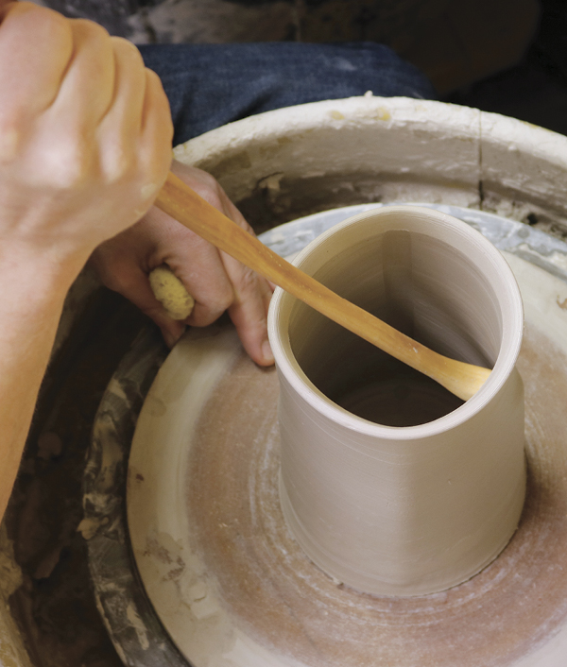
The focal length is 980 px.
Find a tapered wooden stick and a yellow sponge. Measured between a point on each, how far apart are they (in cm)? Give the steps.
Tapered wooden stick: pixel (314, 289), depth ≈ 43.0 cm
Yellow sponge: pixel (171, 293), depth ≈ 56.4 cm
Gap in the image plane ≈ 7.8 cm
Depth gap = 56.4 − 43.0 = 13.4 cm
Total distance = √(gap in the image plane² + depth gap²) = √(7.8² + 13.4²) = 15.5 cm
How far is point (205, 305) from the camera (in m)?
0.576
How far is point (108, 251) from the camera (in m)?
0.570
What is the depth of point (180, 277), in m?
0.567
